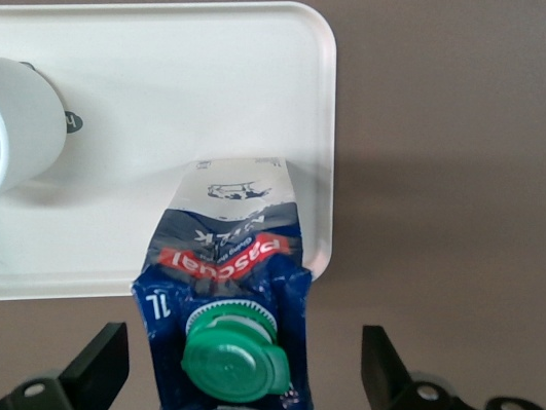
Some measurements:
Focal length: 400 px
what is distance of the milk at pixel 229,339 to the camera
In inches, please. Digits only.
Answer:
4.9
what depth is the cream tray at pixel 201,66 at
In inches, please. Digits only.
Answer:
11.3
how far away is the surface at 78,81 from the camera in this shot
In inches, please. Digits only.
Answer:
11.3
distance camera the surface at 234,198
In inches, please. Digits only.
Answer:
9.1
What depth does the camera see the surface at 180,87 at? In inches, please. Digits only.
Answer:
11.5
